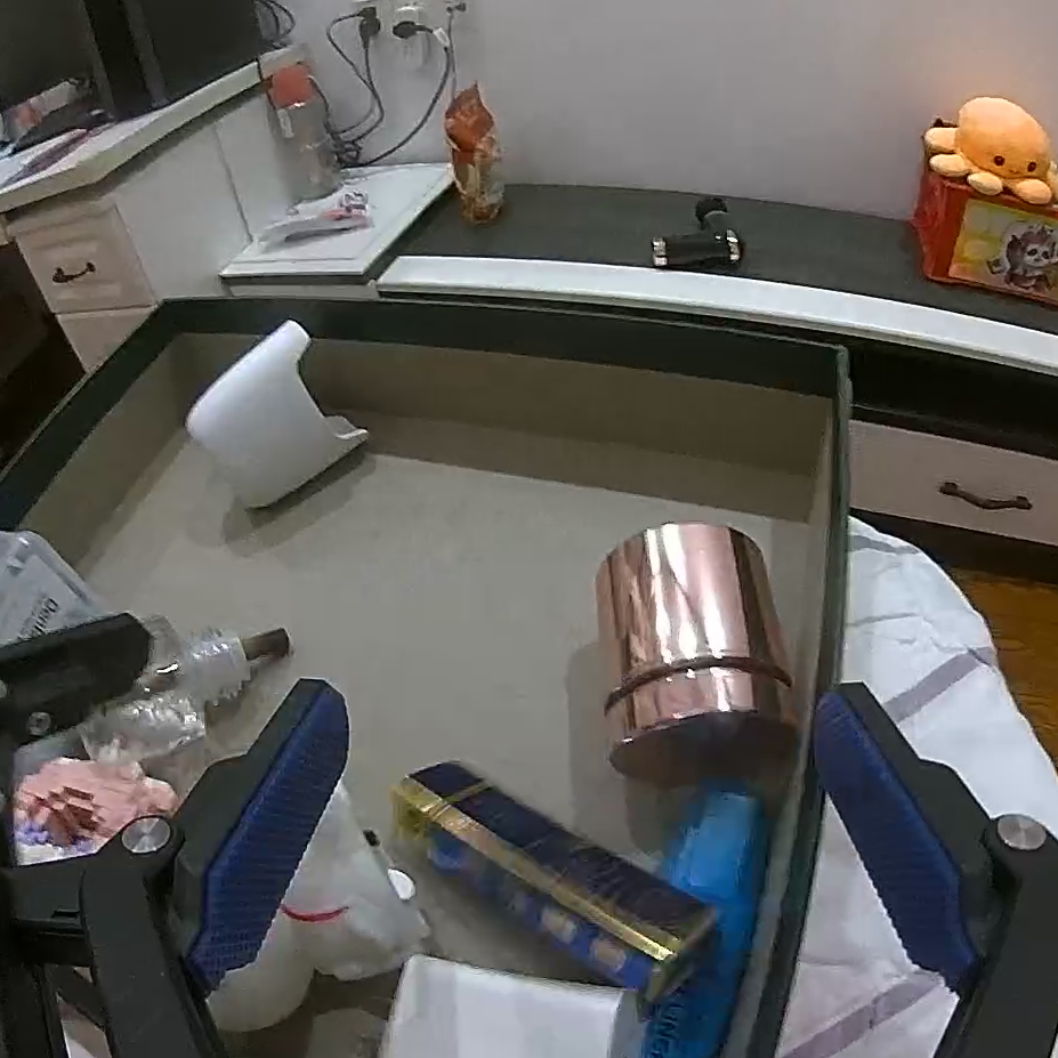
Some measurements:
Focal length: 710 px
> On screen, is the blue packet positioned down or up compared with the rose-gold cylinder?
Options: down | up
down
> Considering only width, is the rose-gold cylinder narrow enough to pass between fingers opened to 7 cm?
Options: Yes | No
Yes
> Which side of the image should the blue packet move toward to become horizontally centred?
Options: left | right
left
